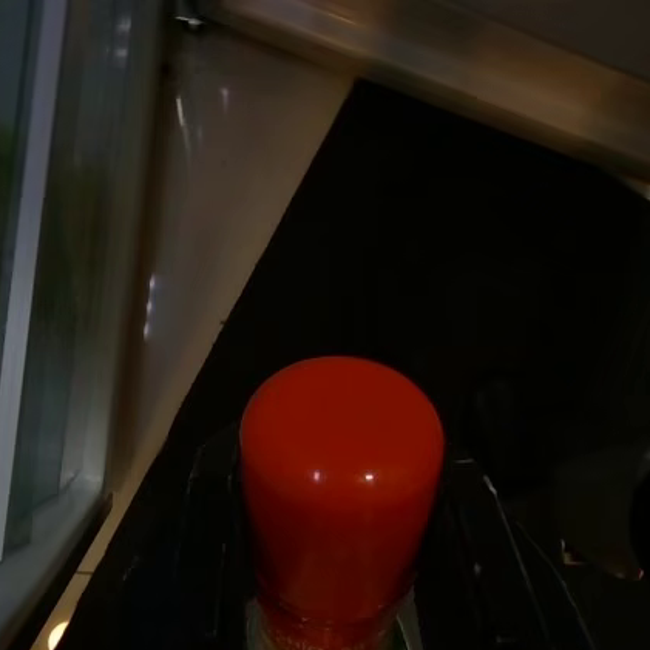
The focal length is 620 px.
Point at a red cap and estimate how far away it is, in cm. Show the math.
Position in the image: (343, 439)
Endpoints: (247, 511), (429, 511)
Size in pixels = 429 − 247 = 182 px
Physical size ≈ 2.2 cm
Depth = focal length × physical size ÷ size in pixels = 620 × 2.2 ÷ 182 = 7.5 cm
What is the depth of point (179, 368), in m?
0.600
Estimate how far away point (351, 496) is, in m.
0.069
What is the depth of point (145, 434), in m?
0.590
